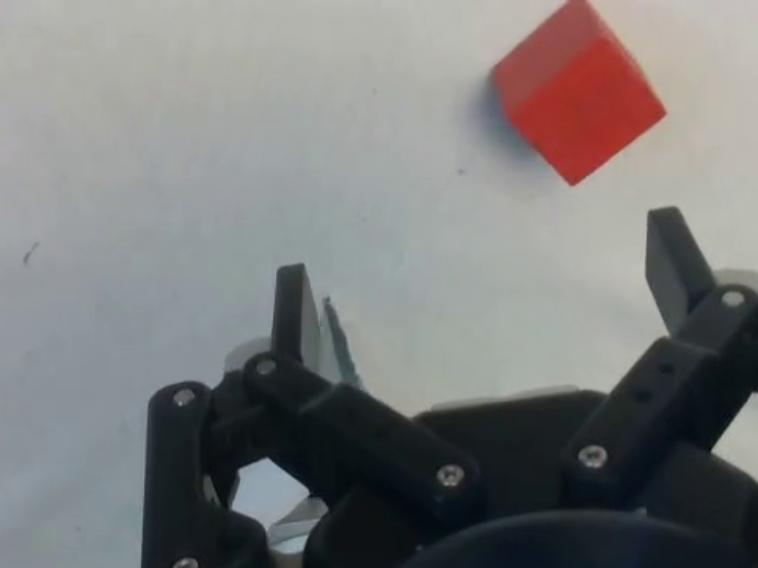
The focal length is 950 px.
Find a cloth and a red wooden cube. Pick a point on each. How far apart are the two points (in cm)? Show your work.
Cloth: pixel (91, 176), depth ≈ 47.0 cm
Red wooden cube: pixel (579, 101), depth ≈ 39.7 cm
Gap in the image plane ≈ 22.3 cm
Depth gap = 47.0 - 39.7 = 7.3 cm
Distance = √(gap in the image plane² + depth gap²) = √(22.3² + 7.3²) = 23.5 cm
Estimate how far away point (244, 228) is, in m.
0.491
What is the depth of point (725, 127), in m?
0.462
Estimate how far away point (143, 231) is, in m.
0.491
